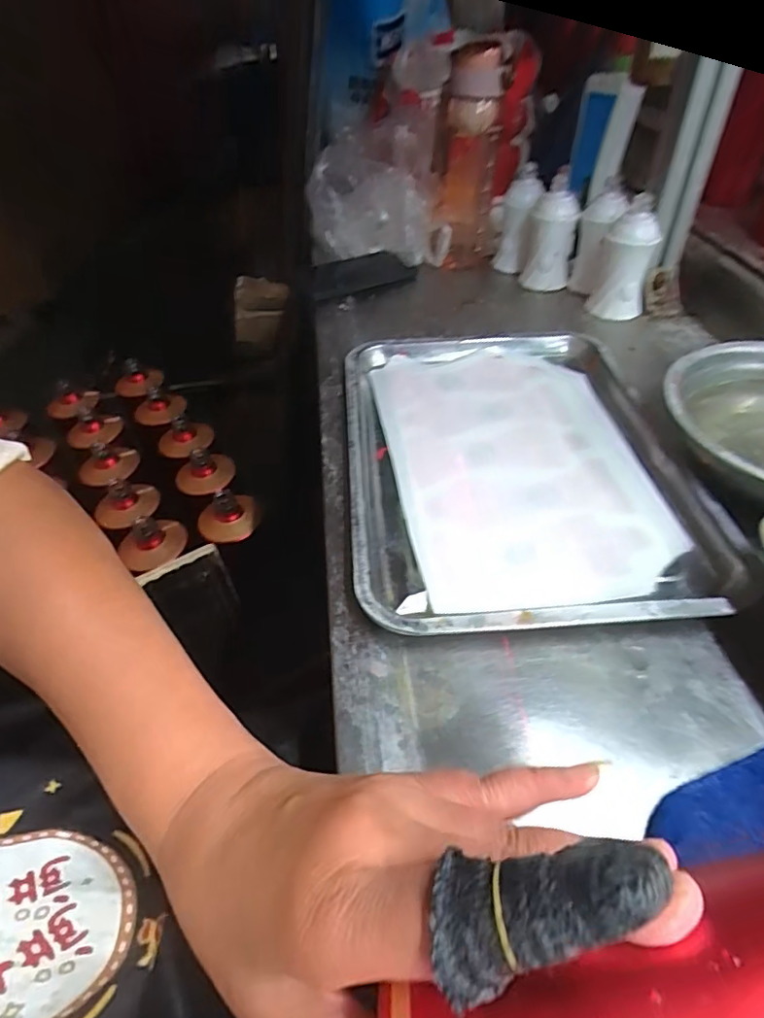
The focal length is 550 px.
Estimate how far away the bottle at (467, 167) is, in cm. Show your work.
Edges: (480, 39), (457, 267)
Real size ≈ 28.5 cm
Apparent size = √((480 - 457)² + (267 - 39)²) = 229 px
Depth = focal length × real size / apparent size = 550 × 28.5 / 229 = 68.4 cm
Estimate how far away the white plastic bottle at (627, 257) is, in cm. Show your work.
Edges: (648, 193), (610, 321)
Real size ≈ 14.9 cm
Apparent size = √((648 - 610)² + (321 - 193)²) = 134 px
Depth = focal length × real size / apparent size = 550 × 14.9 / 134 = 61.2 cm
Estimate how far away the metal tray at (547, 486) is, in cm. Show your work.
Edges: (352, 531), (740, 533)
Real size ≈ 31.7 cm
Apparent size = √((740 - 352)² + (533 - 531)²) = 388 px
Depth = focal length × real size / apparent size = 550 × 31.7 / 388 = 44.9 cm
